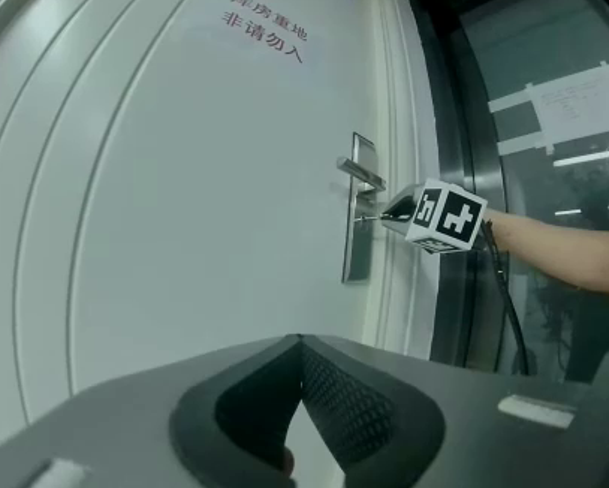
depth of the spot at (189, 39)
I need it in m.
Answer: 0.264 meters.
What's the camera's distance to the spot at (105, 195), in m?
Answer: 0.225 meters.
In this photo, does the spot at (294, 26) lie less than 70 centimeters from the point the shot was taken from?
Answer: Yes.
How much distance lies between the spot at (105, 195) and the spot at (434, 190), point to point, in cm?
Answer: 41.8 centimeters.
